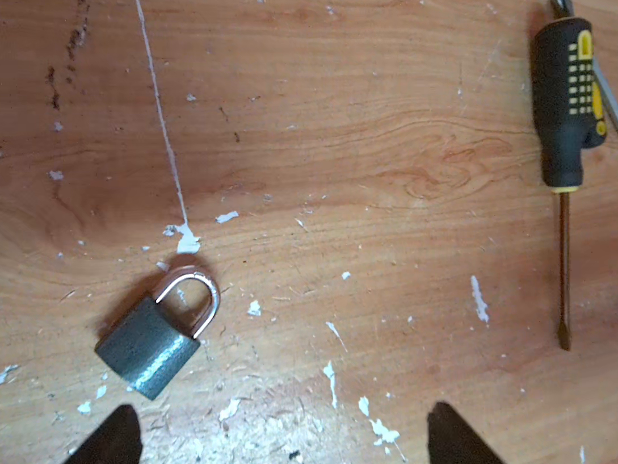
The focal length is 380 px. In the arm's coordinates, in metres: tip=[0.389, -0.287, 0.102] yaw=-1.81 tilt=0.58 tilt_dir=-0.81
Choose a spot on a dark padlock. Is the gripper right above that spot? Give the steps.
Dark padlock: at (144, 350)
Going straight down, the gripper lands at: (212, 327)
Error right in the image ~ -0.029 m
Error up in the image ~ -0.002 m
Image right, in the arm's axes = (cos(yaw), sin(yaw)) = (cos(-1.81), sin(-1.81)) = (-0.237, -0.972)
Image up, in the arm's axes = (-sin(yaw), cos(yaw)) = (0.972, -0.237)
Move = error right * image right + error up * image up = -0.029 * (-0.237, -0.972) + (-0.002) * (0.972, -0.237) = (0.005, 0.029) m
Target = tip + move = (0.389, -0.287) + (0.005, 0.029) = (0.394, -0.258) m
Length of the move = sqrt(0.005**2 + 0.029**2) = 0.029 m
Lined up (within 0.02 m)? 0.029 >= 0.02, so no
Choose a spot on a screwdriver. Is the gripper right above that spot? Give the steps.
Screwdriver: at (568, 113)
Going straight down, the gripper lands at: (212, 327)
Error right in the image ~ 0.202 m
Error up in the image ~ 0.103 m
Image right, in the arm's axes = (cos(yaw), sin(yaw)) = (cos(-1.81), sin(-1.81)) = (-0.237, -0.972)
Image up, in the arm's axes = (-sin(yaw), cos(yaw)) = (0.972, -0.237)
Move = error right * image right + error up * image up = 0.202 * (-0.237, -0.972) + 0.103 * (0.972, -0.237) = (0.052, -0.221) m
Target = tip + move = (0.389, -0.287) + (0.052, -0.221) = (0.441, -0.508) m
Length of the move = sqrt(0.052**2 + (-0.221)**2) = 0.227 m
Lined up (within 0.02 m)? 0.227 >= 0.02, so no
